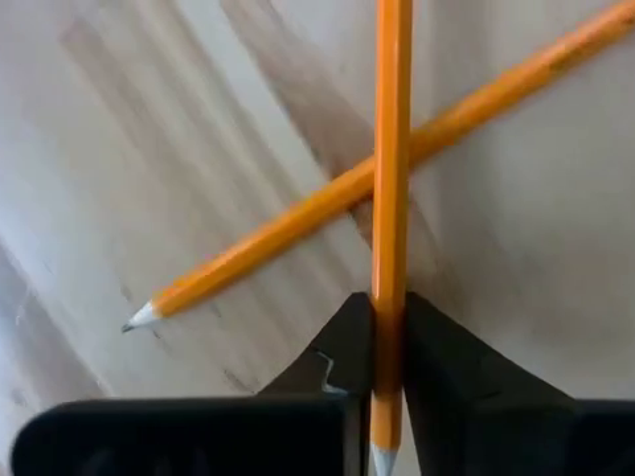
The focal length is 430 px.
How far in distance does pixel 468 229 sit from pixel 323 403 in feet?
0.264

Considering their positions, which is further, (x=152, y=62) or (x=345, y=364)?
(x=152, y=62)

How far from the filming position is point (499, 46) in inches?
3.85

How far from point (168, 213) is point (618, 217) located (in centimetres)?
11.5

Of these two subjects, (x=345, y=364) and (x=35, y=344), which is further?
(x=35, y=344)

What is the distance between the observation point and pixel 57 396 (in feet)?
0.431

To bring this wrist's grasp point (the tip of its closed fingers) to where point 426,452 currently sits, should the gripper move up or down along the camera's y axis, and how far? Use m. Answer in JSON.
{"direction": "down", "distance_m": 0.019}

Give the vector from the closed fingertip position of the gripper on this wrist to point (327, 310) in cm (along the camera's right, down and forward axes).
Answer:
(-1.7, -0.1, 0.6)

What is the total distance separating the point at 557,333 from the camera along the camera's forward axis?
0.105 metres

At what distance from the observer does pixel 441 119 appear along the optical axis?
10.1cm

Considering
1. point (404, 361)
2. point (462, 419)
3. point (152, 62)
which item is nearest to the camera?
point (462, 419)

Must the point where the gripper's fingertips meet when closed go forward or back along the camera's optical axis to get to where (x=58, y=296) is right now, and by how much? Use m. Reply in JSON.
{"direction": "forward", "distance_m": 0.019}

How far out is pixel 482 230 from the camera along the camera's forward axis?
10.4 cm

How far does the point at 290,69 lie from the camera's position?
0.107 meters

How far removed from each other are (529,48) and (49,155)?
0.413 ft

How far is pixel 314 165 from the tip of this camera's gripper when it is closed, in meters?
0.043

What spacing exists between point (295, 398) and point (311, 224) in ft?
0.241

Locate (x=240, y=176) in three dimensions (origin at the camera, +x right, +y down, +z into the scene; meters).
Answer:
(-0.020, -0.016, 0.113)

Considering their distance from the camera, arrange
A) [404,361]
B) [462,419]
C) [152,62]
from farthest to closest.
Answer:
[152,62] → [404,361] → [462,419]

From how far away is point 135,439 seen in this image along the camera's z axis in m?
0.036

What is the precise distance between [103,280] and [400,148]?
8.9cm

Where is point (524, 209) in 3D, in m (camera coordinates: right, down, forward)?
(0.051, -0.007, 0.102)

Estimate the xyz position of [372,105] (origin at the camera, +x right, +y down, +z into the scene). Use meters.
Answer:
(0.014, -0.033, 0.105)

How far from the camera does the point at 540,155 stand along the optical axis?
9.9 centimetres

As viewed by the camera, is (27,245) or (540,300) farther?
(27,245)

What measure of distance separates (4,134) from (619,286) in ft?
0.544

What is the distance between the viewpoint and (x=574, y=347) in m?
0.104
